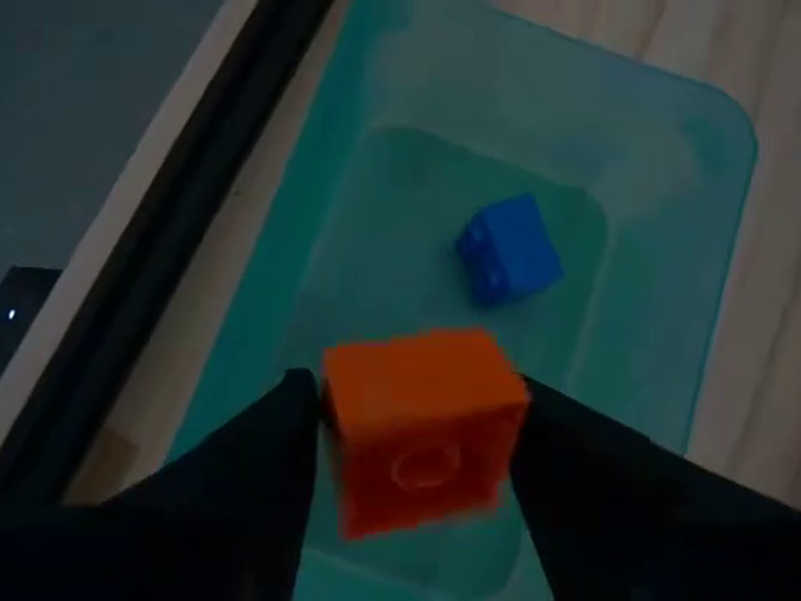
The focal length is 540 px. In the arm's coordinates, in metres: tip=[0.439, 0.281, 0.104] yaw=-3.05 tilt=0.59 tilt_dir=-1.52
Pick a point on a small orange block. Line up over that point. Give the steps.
Small orange block: pixel (424, 424)
Where the gripper would land: (417, 399)
Gap right in the image ≈ -0.002 m
Gap up in the image ≈ -0.006 m
Image right, in the arm's axes = (cos(yaw), sin(yaw)) = (cos(-3.05), sin(-3.05)) = (-0.996, -0.091)
Image up, in the arm's axes = (-sin(yaw), cos(yaw)) = (0.091, -0.996)
Move = gap right × image right + gap up × image up = -0.002 × (-0.996, -0.091) + (-0.006) × (0.091, -0.996) = (0.001, 0.006) m
Target = tip + move = (0.439, 0.281) + (0.001, 0.006) = (0.440, 0.287) m
Distance to move = √(0.001² + 0.006²) = 0.006 m
Lined up to begin with (within 0.02 m)? 0.006 < 0.02, so yes
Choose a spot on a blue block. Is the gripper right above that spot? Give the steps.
Blue block: pixel (509, 251)
Where the gripper would land: (417, 399)
Gap right in the image ≈ 0.039 m
Gap up in the image ≈ 0.053 m
Image right, in the arm's axes = (cos(yaw), sin(yaw)) = (cos(-3.05), sin(-3.05)) = (-0.996, -0.091)
Image up, in the arm's axes = (-sin(yaw), cos(yaw)) = (0.091, -0.996)
Move = gap right × image right + gap up × image up = 0.039 × (-0.996, -0.091) + 0.053 × (0.091, -0.996) = (-0.034, -0.056) m
Target = tip + move = (0.439, 0.281) + (-0.034, -0.056) = (0.405, 0.225) m
Distance to move = √((-0.034)² + (-0.056)²) = 0.066 m
Lined up (within 0.02 m)? 0.066 ≥ 0.02, so no
